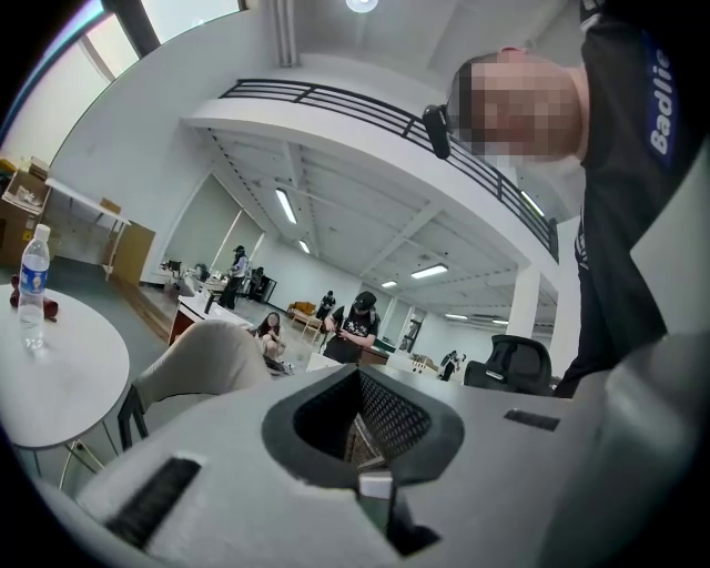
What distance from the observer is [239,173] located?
291.2cm

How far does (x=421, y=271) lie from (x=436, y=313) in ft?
6.31

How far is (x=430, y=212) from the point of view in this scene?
1.89 m

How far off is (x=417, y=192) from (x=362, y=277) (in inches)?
137.17

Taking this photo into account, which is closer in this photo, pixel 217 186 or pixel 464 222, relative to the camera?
pixel 464 222

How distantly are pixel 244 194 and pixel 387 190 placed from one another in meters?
3.83

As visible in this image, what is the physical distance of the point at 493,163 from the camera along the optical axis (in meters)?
1.87

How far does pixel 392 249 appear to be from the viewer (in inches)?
131.17

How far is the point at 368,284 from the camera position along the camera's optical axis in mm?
4973

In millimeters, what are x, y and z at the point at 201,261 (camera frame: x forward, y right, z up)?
(3356, -3898, 565)

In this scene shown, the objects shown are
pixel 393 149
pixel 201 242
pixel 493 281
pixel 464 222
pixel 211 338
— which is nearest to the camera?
pixel 211 338

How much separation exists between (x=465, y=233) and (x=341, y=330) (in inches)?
83.91

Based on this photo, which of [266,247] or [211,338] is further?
[266,247]

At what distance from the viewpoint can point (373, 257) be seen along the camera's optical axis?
13.865ft

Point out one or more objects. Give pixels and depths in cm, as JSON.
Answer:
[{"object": "chair", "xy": [211, 356], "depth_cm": 43.2}]

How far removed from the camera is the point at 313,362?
127.7cm

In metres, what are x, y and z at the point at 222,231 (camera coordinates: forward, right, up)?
(3.614, -3.468, 1.369)

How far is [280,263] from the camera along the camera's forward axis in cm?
466.3
